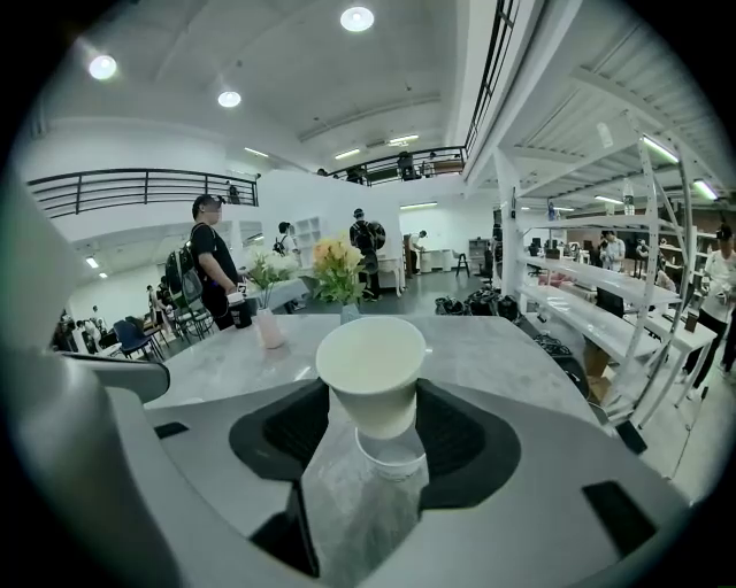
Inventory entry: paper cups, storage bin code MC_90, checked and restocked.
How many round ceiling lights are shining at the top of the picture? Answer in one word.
Three
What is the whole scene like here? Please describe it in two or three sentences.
The view is a wide, round fisheye shot of a bright white hall with a railed upper level and several people in the background. In front, a gripper with dark fingers holds a pale cup near a table decorated with flowers in vases. White shelving stands on the right, and chairs can be seen on the left.
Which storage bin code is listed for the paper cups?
MC_90
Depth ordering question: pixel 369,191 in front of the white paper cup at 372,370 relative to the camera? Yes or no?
No
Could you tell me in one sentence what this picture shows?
A gripper holds a pale paper cup above another cup at a marble-patterned table in a busy, bright indoor workspace.
